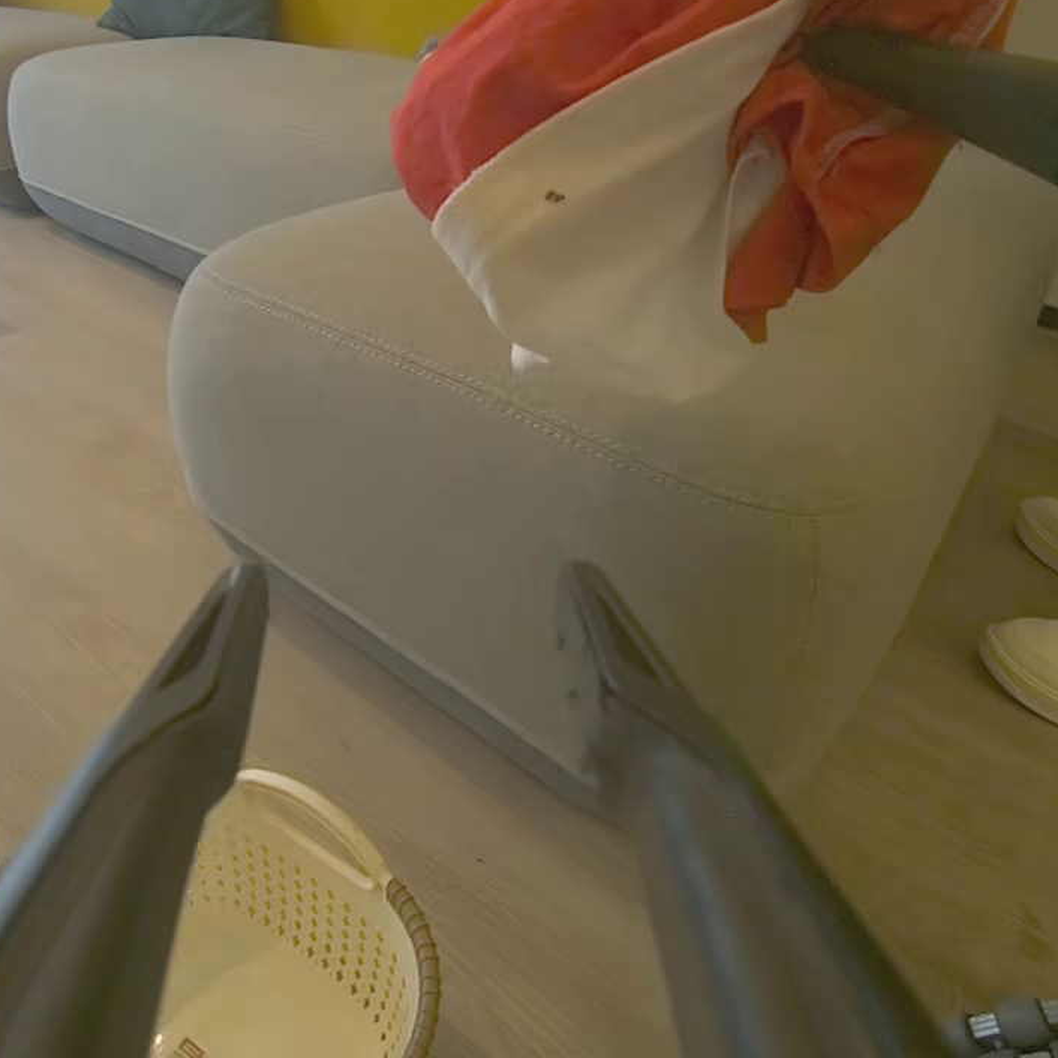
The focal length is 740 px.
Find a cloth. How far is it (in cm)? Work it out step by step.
Location: (654, 183)
Edges: (406, 188), (925, 188)
Size in pixels = 925 - 406 = 519 px
Real size: about 14.5 cm
Depth = focal length * real size / size in pixels = 740 * 14.5 / 519 = 20.7 cm
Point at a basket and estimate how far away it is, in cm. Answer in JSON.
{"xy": [300, 977], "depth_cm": 46.5}
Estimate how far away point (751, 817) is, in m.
0.07
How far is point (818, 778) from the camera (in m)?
0.63
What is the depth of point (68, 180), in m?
1.38
